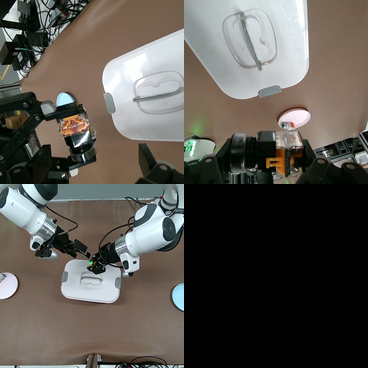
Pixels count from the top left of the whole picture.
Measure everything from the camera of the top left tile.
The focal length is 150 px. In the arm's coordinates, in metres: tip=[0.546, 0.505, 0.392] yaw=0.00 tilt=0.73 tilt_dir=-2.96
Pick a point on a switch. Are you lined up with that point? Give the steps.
Switch: at (75, 130)
Spot straight below the gripper: (168, 99)
Gap right in the image ≈ -0.079 m
Gap up in the image ≈ -0.022 m
Image right, in the arm's axes = (cos(yaw), sin(yaw)) = (cos(0.00), sin(0.00)) = (1.000, 0.000)
Image up, in the arm's axes = (-sin(yaw), cos(yaw)) = (0.000, 1.000)
Move = gap right × image right + gap up × image up = -0.079 × (1.000, 0.000) + (-0.022) × (0.000, 1.000) = (-0.079, -0.022) m
Goal = tip + move = (0.546, 0.505) + (-0.079, -0.022) = (0.467, 0.483) m
Distance to move = √((-0.079)² + (-0.022)²) = 0.082 m
Lined up (within 0.02 m)? 0.082 ≥ 0.02, so no
